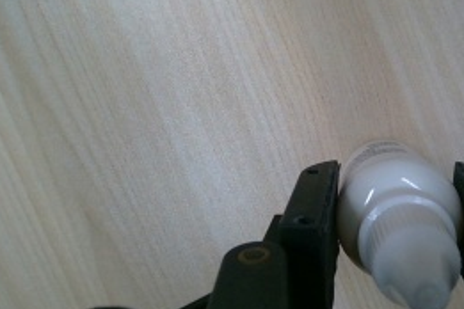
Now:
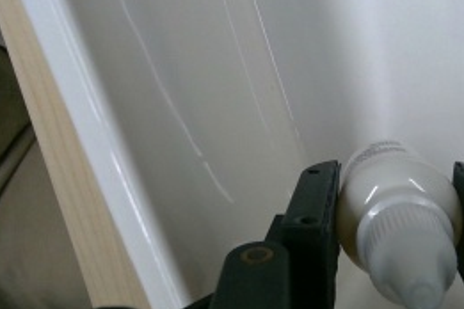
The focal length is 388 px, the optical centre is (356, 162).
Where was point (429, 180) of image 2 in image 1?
moved
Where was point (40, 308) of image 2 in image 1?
out of view
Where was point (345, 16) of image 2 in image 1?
out of view
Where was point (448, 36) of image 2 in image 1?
out of view
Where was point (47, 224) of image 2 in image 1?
out of view
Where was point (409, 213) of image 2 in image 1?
moved
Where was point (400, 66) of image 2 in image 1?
out of view
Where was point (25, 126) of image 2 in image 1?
out of view
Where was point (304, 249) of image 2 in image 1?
on the gripper
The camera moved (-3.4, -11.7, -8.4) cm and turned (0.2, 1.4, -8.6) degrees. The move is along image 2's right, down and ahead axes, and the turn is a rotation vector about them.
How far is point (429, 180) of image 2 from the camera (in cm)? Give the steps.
Same point in image 1: it moved, so can't triangulate
Depth ≈ 9.0 cm
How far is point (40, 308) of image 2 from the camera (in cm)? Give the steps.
Same point in image 1: out of view, so can't triangulate
Depth ≈ 32.3 cm
